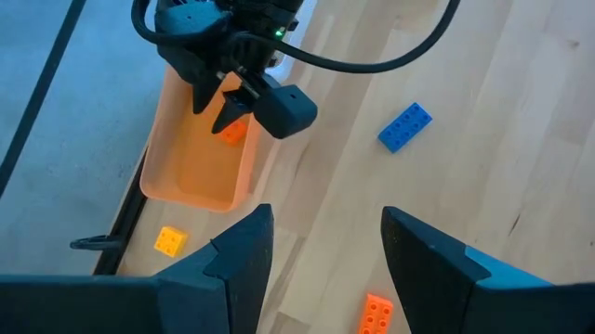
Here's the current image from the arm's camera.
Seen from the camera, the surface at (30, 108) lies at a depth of 55 in.
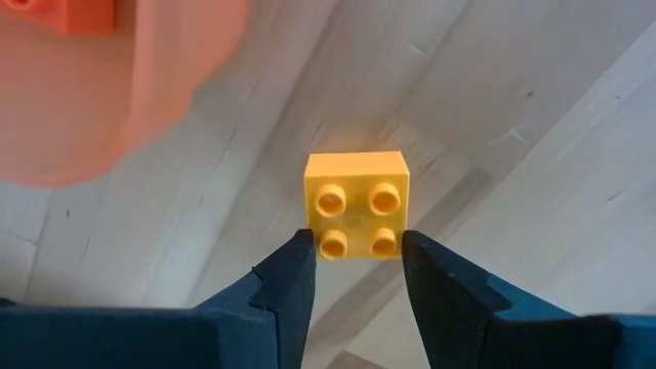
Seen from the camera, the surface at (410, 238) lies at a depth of 4 in.
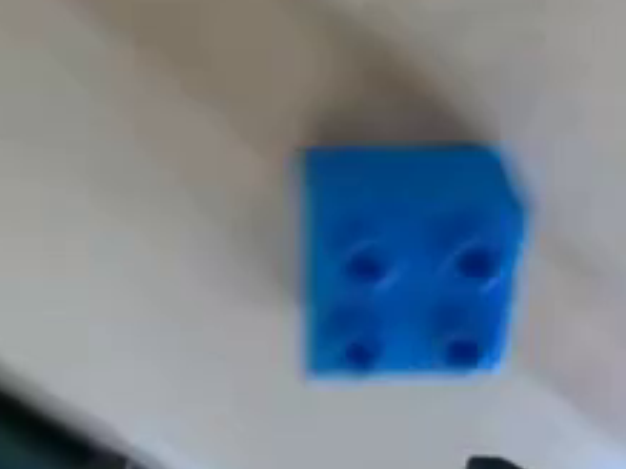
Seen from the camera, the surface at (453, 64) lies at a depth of 6 in.
